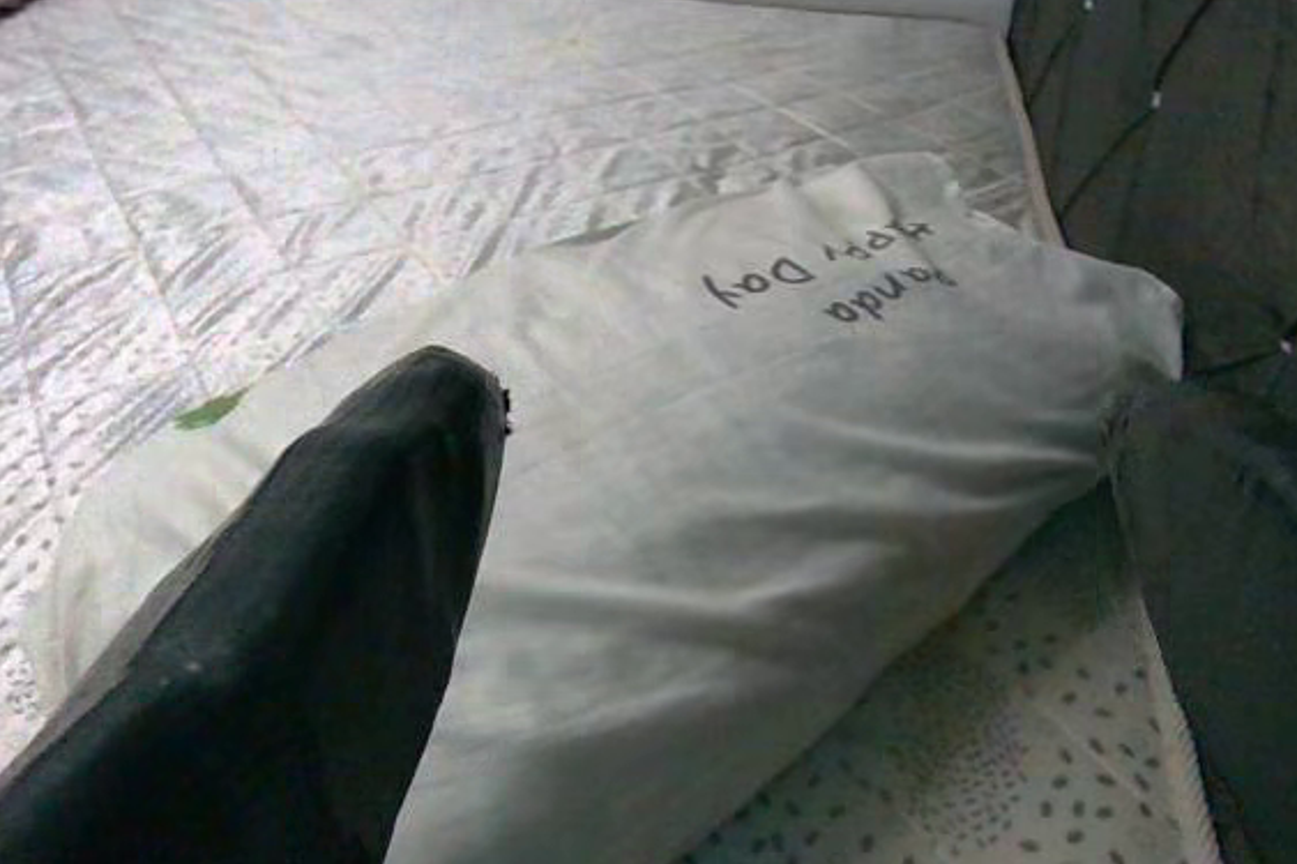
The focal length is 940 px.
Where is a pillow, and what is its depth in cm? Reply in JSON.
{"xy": [802, 406], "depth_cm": 43.9}
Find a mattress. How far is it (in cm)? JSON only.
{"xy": [254, 153], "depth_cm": 95.4}
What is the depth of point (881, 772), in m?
0.46
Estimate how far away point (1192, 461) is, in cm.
8.4
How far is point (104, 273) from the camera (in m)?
0.78
